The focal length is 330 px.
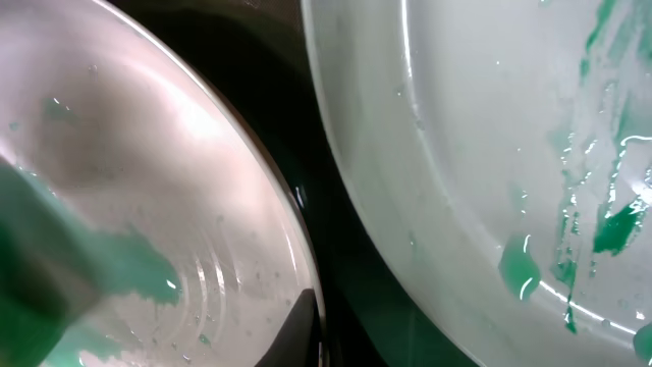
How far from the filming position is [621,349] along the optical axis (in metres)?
0.08

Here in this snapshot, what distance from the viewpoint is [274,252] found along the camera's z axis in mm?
100

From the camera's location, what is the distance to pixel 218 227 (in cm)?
10.3

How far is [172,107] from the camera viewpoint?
0.09 m

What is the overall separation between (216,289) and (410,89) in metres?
0.09

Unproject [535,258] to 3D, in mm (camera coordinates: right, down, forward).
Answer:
(52, 19, 81)

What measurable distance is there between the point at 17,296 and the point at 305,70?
0.14 meters

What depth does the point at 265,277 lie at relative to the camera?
0.10 m

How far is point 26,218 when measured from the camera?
117 mm

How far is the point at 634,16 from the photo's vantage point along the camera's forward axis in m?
0.06

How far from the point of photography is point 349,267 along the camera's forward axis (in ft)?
0.32

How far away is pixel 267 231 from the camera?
0.323ft

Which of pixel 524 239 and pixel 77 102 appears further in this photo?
pixel 77 102

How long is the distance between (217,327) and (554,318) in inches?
3.99

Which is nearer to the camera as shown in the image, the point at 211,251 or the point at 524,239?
the point at 524,239

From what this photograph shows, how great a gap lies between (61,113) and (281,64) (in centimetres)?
7.5

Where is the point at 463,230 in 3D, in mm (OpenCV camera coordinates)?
(36, 12, 84)

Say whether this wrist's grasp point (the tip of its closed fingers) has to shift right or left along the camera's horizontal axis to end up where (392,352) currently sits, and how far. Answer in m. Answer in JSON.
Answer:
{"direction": "right", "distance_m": 0.022}

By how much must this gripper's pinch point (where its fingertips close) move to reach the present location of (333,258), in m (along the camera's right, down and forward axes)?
(0.003, -0.012, 0.002)

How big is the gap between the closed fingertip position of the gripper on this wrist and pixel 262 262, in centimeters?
2.2

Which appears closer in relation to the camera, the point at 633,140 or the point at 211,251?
the point at 633,140

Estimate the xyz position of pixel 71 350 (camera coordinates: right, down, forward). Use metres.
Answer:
(-0.098, 0.066, 0.128)

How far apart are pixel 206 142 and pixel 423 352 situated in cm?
9.0

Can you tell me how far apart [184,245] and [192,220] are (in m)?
0.01

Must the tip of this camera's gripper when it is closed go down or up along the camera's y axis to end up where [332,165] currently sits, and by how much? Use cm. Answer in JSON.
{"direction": "up", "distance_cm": 3.9}
